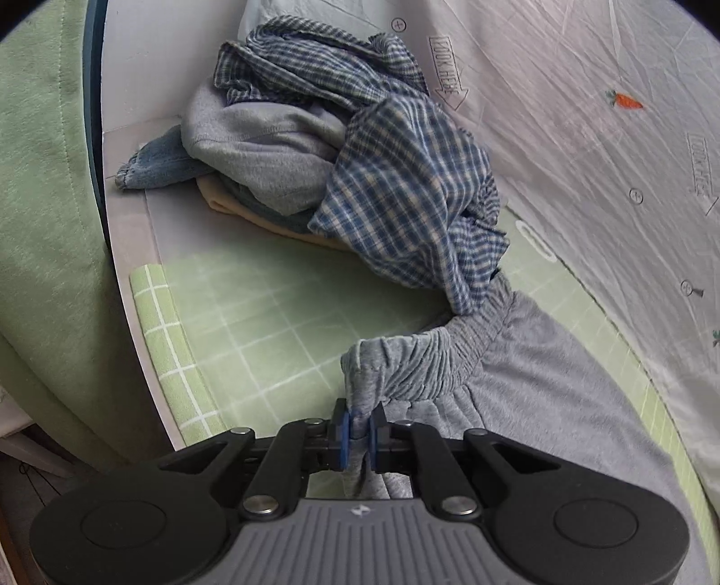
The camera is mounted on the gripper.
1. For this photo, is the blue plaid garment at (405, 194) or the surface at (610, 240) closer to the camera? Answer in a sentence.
Weighing the blue plaid garment at (405, 194) against the surface at (610, 240) for camera distance, the nearer is the blue plaid garment at (405, 194).
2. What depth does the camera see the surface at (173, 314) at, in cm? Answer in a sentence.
Measured from the camera, the surface at (173, 314) is 27.0 cm away.
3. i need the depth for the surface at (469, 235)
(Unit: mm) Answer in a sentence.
The camera is separated from the surface at (469, 235) by 322 mm.
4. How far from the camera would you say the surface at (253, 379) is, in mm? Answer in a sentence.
In camera coordinates, the surface at (253, 379) has a depth of 263 mm.
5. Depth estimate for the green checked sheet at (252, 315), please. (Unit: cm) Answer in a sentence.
In camera coordinates, the green checked sheet at (252, 315) has a depth of 29.5 cm.
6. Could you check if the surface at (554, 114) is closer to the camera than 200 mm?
No.
